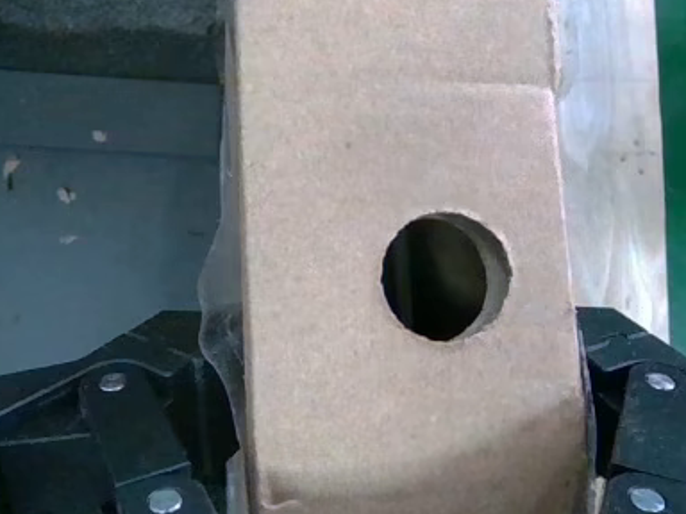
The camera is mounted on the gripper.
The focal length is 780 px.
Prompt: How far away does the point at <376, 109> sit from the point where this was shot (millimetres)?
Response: 114 millimetres.

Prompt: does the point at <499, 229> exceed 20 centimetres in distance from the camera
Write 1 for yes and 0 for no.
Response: 0

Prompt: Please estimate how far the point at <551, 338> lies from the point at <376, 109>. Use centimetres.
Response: 4 centimetres.

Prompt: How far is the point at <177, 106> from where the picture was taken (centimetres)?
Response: 42 centimetres.

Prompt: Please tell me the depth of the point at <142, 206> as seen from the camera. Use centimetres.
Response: 43 centimetres.

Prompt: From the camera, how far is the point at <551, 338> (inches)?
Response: 5 inches.

